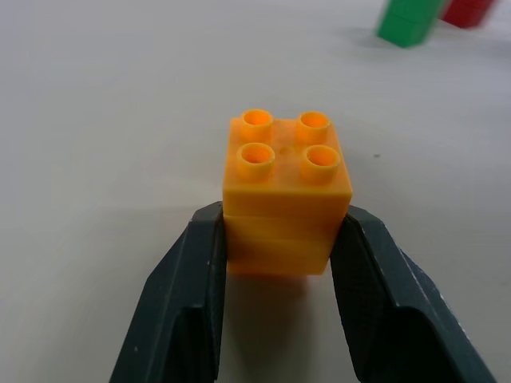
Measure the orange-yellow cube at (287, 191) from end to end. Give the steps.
True size ≈ 4.8 cm
Opposite edges: (287, 120), (287, 274)
Apparent size = 274 - 120 = 154 px
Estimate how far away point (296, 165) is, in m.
0.082
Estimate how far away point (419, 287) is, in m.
0.061
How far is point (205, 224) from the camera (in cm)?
7.7
